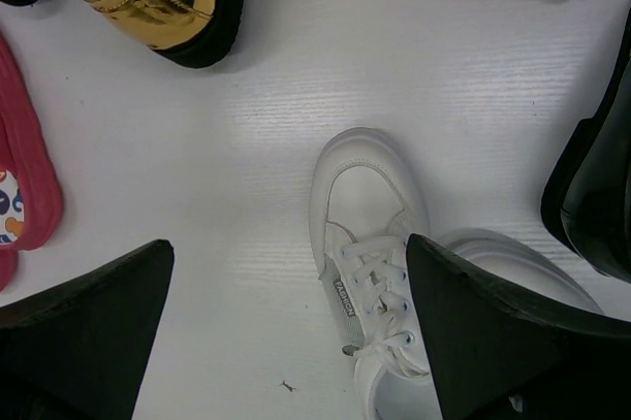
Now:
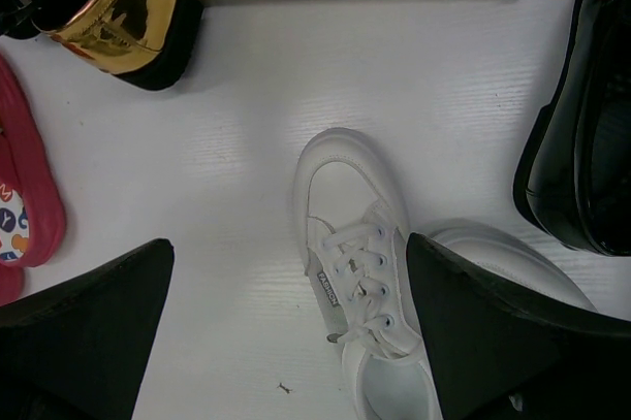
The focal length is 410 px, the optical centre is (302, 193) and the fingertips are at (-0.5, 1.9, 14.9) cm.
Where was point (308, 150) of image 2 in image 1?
[330, 150]
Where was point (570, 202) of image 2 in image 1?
[616, 233]
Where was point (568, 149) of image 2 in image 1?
[619, 176]
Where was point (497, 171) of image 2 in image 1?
[526, 183]
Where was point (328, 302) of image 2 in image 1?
[344, 312]
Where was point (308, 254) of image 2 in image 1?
[324, 260]
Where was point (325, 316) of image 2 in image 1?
[339, 324]
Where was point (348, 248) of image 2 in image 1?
[370, 259]
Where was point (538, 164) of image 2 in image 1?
[578, 183]
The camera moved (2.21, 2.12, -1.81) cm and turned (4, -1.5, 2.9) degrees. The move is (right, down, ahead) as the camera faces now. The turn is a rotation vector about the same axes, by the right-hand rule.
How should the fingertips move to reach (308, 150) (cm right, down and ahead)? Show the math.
In image 1: (330, 150)
Lens distortion: small
Corrected for the turn = (330, 150) rotated by (-4, 1.5, -2.9) degrees = (339, 177)
Shift in x = 339 - 308 = 31 px
Pixels from centre = 339 - 302 = 37 px
Depth = (focal length * move right - pixels from centre * move ahead) / shift = (410 * 2.21 - 37 * (-1.81)) / 31 = (906.1 - (-66.97)) / 31 = 973.07 / 31 = 31.4 cm
Right of the camera = (x - centre x) * depth / focal length = (308 - 302) * 31.4 / 410 = 0.5 cm
Down from the camera = (y - centre y) * depth / focal length = (150 - 193) * 31.4 / 410 = -3.3 cm
Offset = (right, down, depth) - fingertips = (0.5, -3.3, 31.4) - (-0.5, 1.9, 14.9) = (1.0, -5.2, 16.5) cm
Is that point where the fingertips would close? no
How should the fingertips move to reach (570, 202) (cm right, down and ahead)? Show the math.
In image 1: (616, 233)
Lens distortion: small
Corrected for the turn = (616, 233) rotated by (-4, 1.5, -2.9) degrees = (638, 247)
Shift in x = 638 - 570 = 68 px
Pixels from centre = 638 - 302 = 336 px
Depth = (focal length * move right - pixels from centre * move ahead) / shift = (410 * 2.21 - 336 * (-1.81)) / 68 = (906.1 - (-608.16)) / 68 = 1514.26 / 68 = 22.3 cm
Right of the camera ~ 14.8 cm
Down from the camera ~ 0.5 cm
Offset = (right, down, depth) - fingertips = (14.8, 0.5, 22.3) - (-0.5, 1.9, 14.9) = (15.3, -1.4, 7.4) cm
Is that point where the fingertips would close? no
